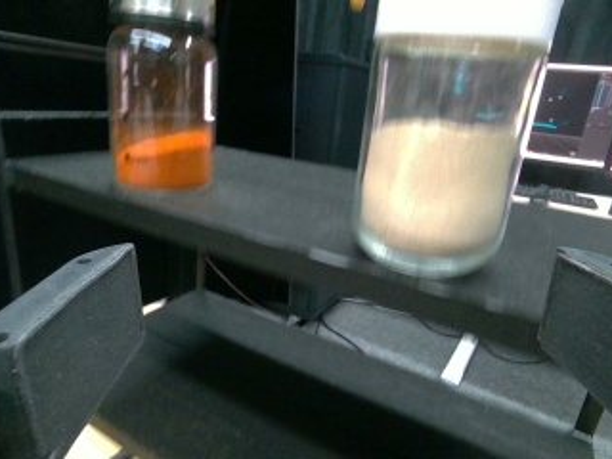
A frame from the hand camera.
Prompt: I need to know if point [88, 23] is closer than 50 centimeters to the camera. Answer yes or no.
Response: no

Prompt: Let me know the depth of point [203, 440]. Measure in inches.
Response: Depth: 17.7 inches.

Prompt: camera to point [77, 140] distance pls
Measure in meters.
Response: Point [77, 140] sits about 1.097 meters away.

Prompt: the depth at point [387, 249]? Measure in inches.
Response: Approximately 6.4 inches.

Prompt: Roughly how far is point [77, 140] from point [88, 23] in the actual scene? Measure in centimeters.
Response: About 30.0 centimeters, straight-line.

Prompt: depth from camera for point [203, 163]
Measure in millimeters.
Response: 234 millimeters from the camera.

